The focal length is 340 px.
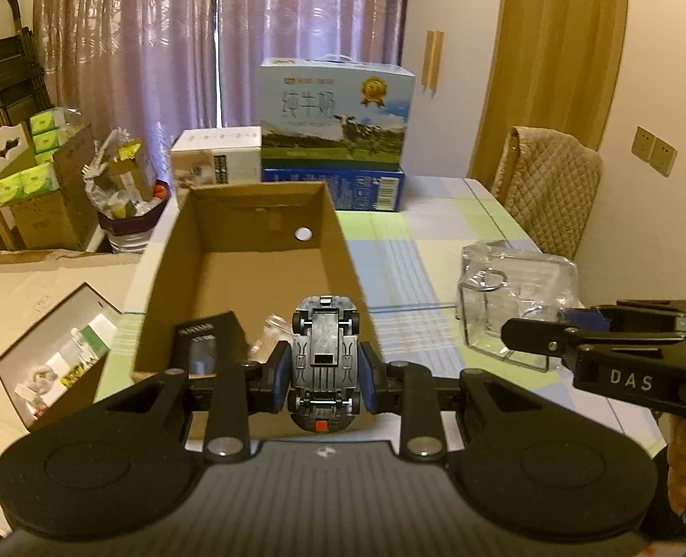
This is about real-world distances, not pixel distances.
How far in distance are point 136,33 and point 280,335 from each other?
4.865ft

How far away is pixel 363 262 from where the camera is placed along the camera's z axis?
0.572 meters

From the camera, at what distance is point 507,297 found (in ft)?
0.623

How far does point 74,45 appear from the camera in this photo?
2.916 ft

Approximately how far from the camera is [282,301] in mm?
482

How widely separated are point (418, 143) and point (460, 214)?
24.60 inches

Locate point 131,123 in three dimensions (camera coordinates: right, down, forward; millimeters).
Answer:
(-971, -715, 1232)

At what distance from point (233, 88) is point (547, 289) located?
1.515 meters

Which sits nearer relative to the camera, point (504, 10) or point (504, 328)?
point (504, 328)

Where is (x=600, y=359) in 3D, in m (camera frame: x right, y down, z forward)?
(0.109, 0.035, 0.111)

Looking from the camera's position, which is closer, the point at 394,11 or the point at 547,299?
the point at 547,299

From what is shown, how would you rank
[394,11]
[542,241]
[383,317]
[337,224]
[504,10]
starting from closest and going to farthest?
[337,224] → [383,317] → [504,10] → [542,241] → [394,11]

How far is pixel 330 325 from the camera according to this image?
0.148 metres

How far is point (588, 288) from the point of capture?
97.3 cm

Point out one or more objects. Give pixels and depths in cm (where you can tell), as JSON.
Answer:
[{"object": "cardboard box", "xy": [252, 232], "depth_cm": 52.5}, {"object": "tan quilted cover", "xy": [549, 183], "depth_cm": 84.0}, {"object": "black folding ladder", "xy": [2, 54]}, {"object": "upturned toy car", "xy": [325, 351], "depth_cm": 14.1}, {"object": "flat dark blue box", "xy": [332, 188]}, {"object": "small white box", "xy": [216, 159], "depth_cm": 57.1}]

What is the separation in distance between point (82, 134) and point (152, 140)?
478 mm

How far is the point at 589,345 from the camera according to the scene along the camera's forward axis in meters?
0.124

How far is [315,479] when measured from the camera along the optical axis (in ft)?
0.173
